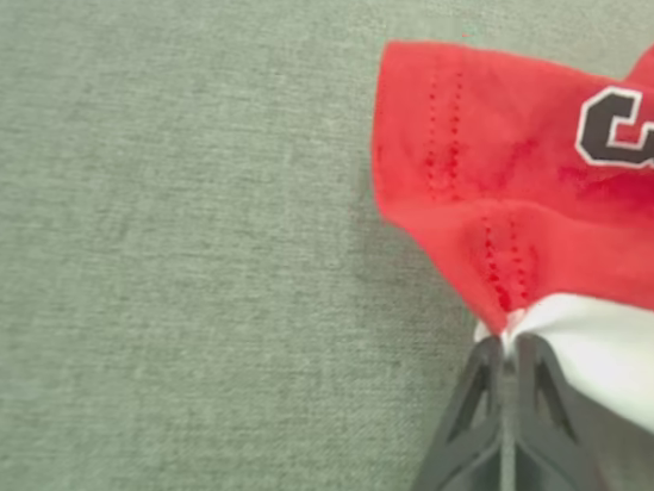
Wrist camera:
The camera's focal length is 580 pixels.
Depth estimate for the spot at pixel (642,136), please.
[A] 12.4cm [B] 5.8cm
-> [A]
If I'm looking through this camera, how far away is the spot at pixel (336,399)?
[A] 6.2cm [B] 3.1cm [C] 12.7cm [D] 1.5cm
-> [C]
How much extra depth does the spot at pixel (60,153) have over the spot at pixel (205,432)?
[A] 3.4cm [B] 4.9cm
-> [B]
